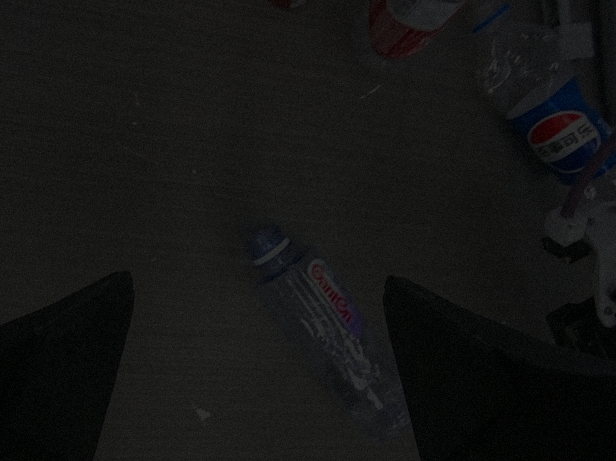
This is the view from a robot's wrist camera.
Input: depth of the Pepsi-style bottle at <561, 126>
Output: 357 mm
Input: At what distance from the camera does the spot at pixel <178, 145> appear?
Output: 316 mm
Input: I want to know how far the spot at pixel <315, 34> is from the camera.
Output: 345 mm
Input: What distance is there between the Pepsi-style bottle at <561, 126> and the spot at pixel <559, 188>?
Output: 84 mm
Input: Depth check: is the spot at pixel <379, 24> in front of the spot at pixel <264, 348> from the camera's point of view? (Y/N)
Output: Y
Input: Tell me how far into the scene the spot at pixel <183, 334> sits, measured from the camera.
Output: 321 mm
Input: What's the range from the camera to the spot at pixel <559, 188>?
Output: 422 mm
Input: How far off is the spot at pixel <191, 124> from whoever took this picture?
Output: 318 mm
